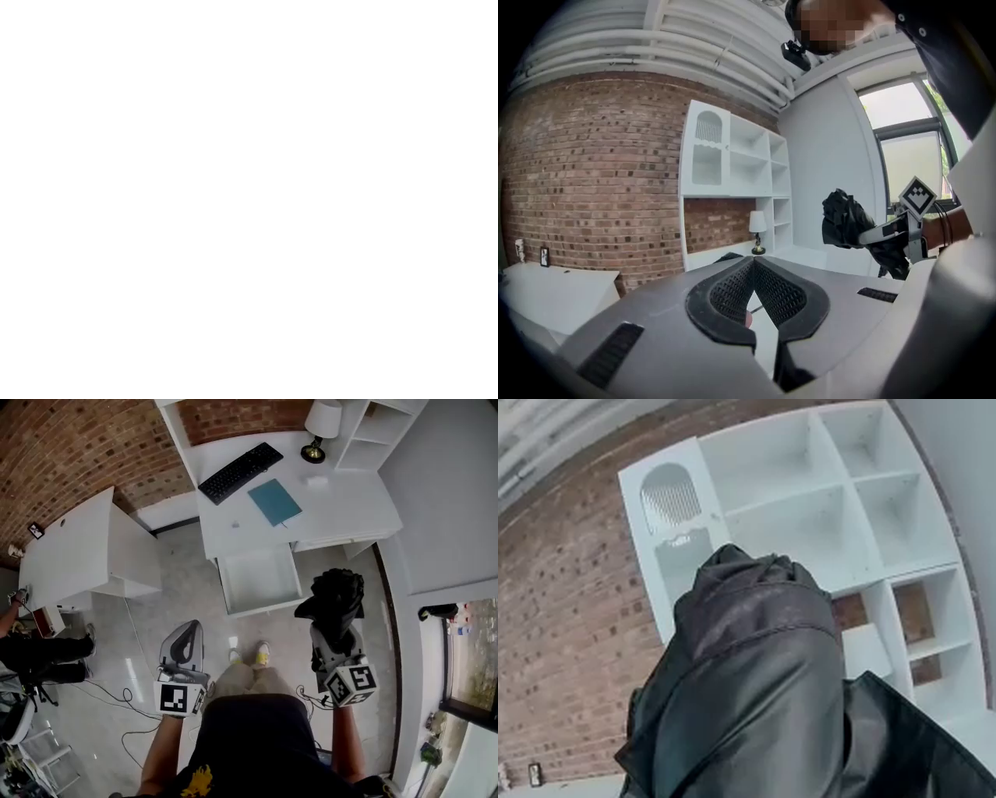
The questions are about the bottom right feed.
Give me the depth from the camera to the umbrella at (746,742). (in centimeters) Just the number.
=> 7
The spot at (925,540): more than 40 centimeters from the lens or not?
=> yes
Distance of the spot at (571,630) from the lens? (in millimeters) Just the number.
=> 1177
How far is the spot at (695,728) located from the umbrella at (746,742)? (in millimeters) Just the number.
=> 19
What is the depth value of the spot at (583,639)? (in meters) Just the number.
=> 1.16
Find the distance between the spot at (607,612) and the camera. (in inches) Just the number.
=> 46
